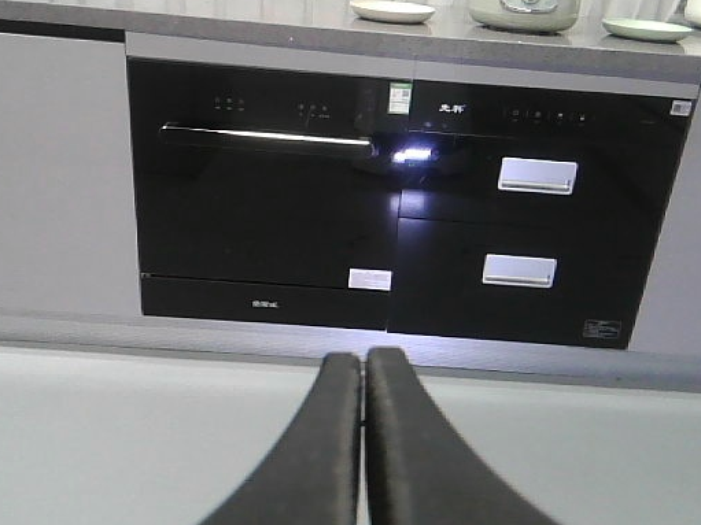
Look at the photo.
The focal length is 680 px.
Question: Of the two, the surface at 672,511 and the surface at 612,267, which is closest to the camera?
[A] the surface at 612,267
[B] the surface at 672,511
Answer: B

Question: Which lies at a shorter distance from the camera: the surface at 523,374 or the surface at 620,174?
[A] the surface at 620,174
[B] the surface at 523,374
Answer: A

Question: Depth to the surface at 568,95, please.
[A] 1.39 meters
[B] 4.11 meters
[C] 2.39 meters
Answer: A

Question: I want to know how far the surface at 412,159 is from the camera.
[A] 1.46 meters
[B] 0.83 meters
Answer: A

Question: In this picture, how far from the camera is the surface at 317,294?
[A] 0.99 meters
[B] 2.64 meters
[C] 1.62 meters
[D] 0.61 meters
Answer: C

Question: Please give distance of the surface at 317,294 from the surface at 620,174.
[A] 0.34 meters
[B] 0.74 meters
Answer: B

